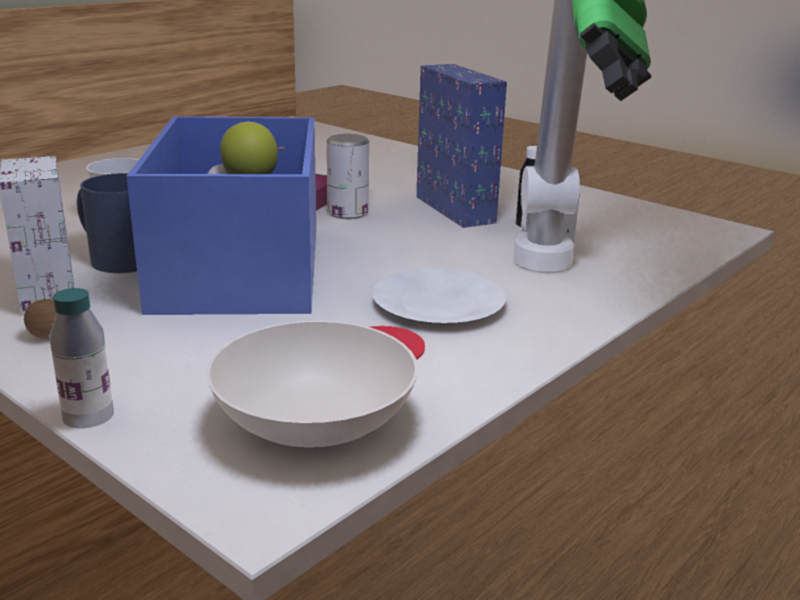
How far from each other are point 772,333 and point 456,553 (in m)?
1.695

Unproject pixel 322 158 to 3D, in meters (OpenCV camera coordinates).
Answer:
(-0.151, -0.276, 1.676)

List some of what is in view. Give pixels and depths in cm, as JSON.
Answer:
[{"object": "plate", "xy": [439, 295], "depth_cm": 108.1}, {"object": "mug", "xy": [107, 222], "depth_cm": 110.2}]

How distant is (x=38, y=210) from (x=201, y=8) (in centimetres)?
91.9

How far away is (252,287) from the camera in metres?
1.013

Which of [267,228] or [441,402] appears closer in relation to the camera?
[441,402]

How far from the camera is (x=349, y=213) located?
134.3 cm

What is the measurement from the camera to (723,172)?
5.027 metres

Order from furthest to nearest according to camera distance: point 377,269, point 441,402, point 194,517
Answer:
point 377,269, point 441,402, point 194,517

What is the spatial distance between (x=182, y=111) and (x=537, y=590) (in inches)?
50.24

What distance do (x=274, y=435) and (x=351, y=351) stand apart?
17.1 centimetres

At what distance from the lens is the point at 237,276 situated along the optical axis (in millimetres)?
1006

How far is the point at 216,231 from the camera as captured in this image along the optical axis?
0.982 m

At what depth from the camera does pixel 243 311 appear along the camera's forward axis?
1.025 metres

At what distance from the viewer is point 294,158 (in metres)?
1.250

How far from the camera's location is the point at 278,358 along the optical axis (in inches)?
34.23

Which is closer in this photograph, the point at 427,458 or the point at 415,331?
the point at 427,458

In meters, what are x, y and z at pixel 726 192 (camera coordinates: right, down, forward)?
(1.769, -0.583, 4.660)
